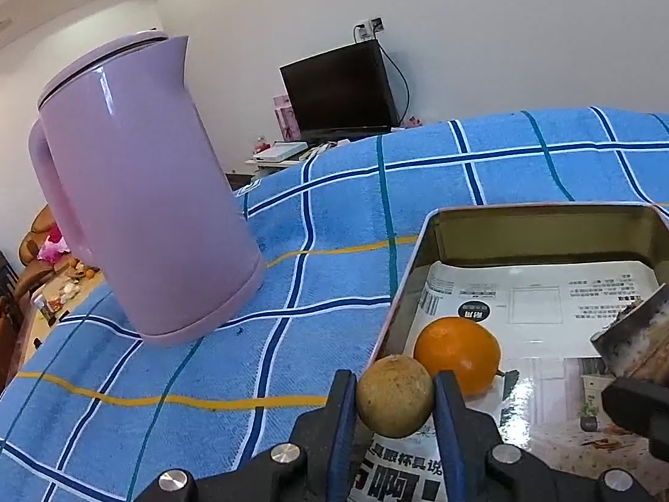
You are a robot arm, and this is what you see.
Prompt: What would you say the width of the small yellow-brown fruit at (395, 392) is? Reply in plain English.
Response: The physical width of the small yellow-brown fruit at (395, 392) comes out to 2.3 cm.

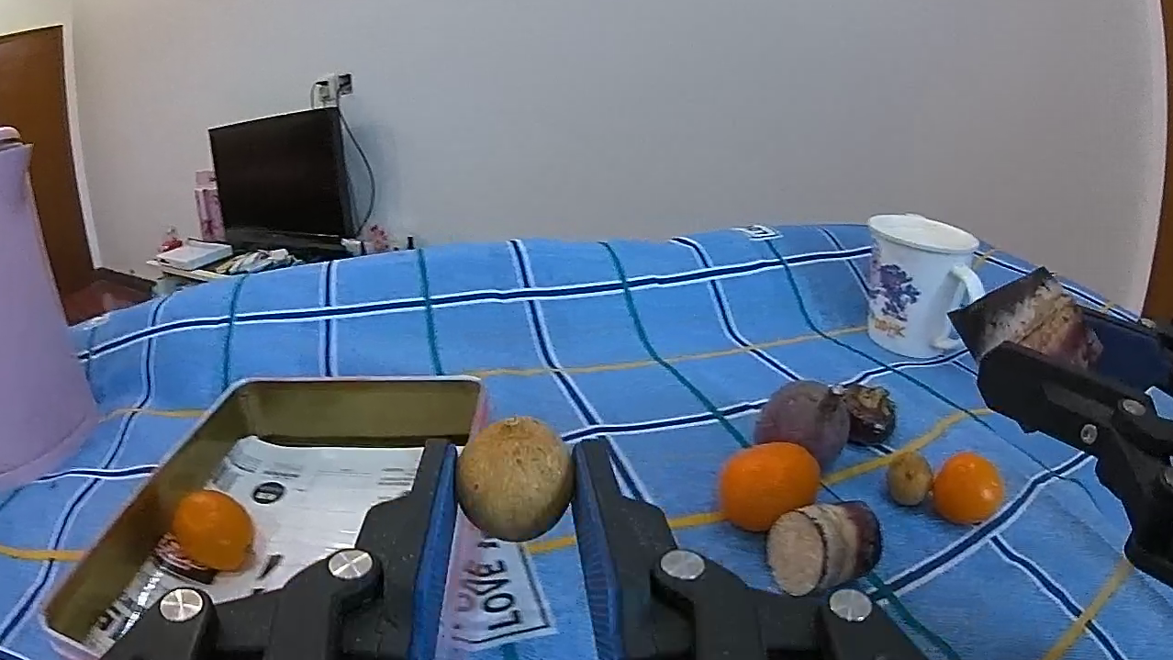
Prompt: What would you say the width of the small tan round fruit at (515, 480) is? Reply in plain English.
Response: The physical width of the small tan round fruit at (515, 480) comes out to 2.4 cm.

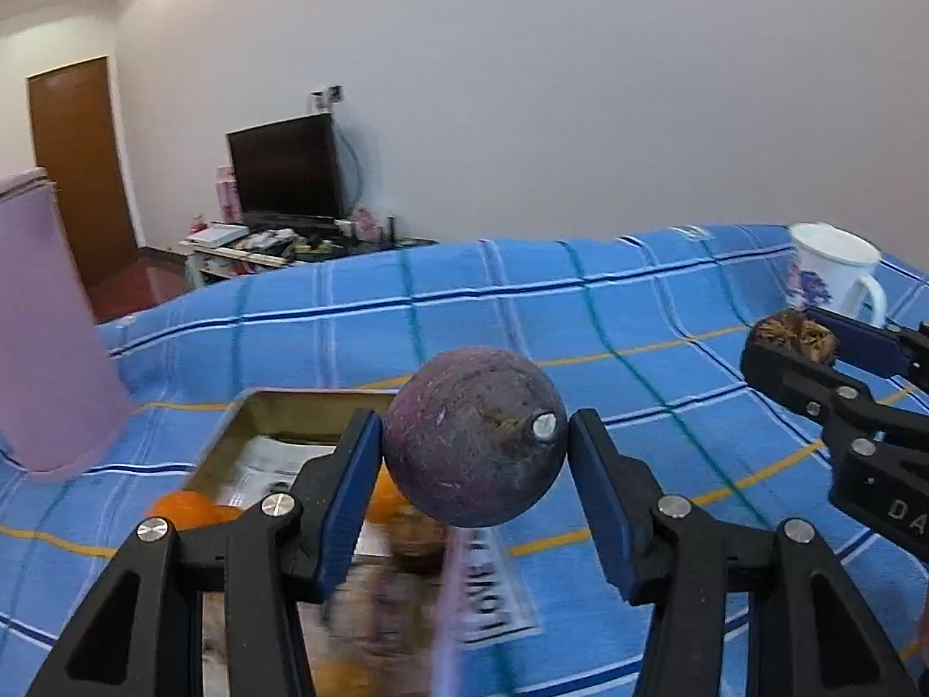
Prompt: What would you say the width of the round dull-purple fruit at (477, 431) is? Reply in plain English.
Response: The physical width of the round dull-purple fruit at (477, 431) comes out to 4.5 cm.

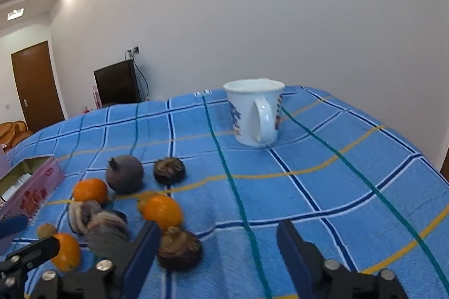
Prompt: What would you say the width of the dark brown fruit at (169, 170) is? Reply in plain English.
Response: The physical width of the dark brown fruit at (169, 170) comes out to 4.1 cm.

